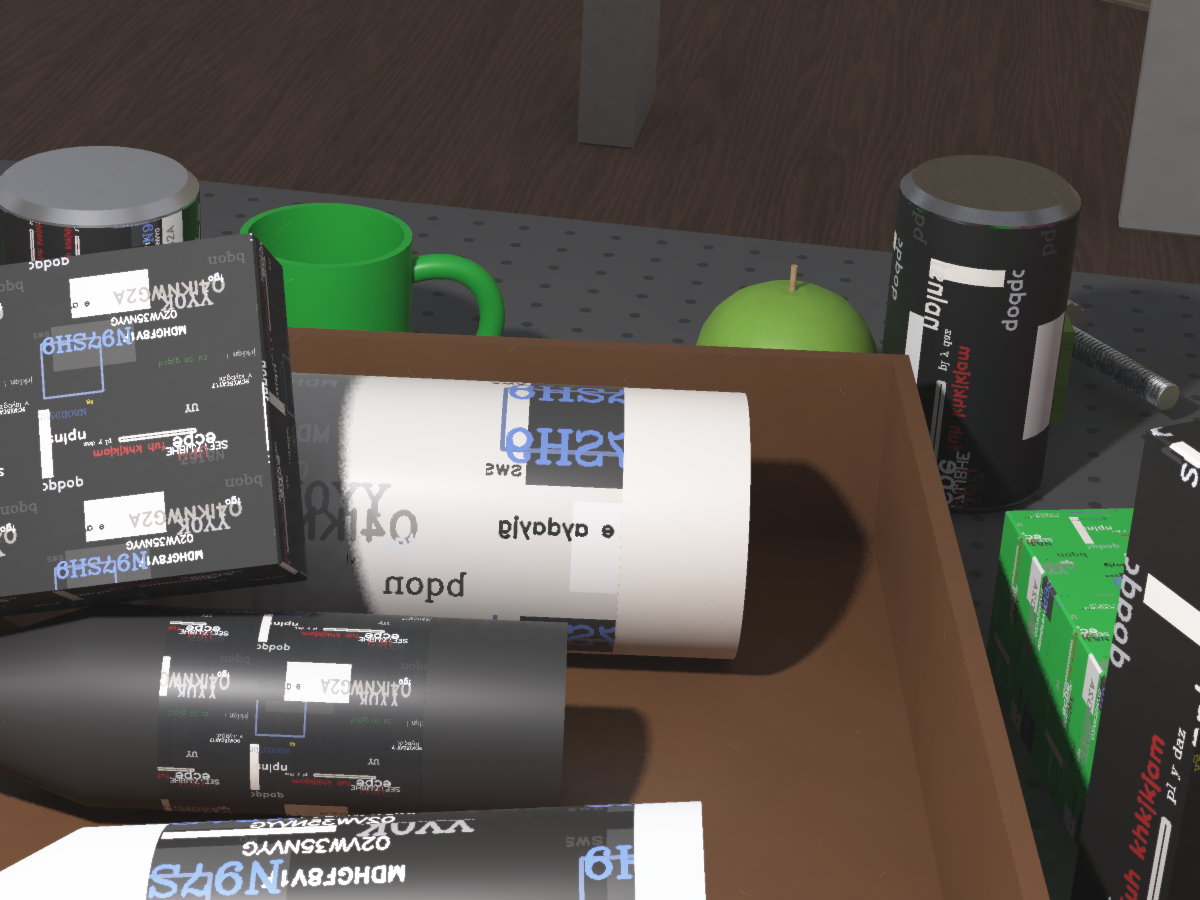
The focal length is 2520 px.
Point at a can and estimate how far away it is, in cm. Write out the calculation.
Pixel: (983, 317)
Opposite edges: (885, 322), (1060, 347)
Size in the image = √((1060 - 885)² + (347 - 322)²) = 177 px
Real size ≈ 6.5 cm
Depth = focal length × real size / size in the image = 2520 × 6.5 / 177 = 92.5 cm
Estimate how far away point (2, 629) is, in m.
0.837
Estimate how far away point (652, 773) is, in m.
0.780
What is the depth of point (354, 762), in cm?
71.8
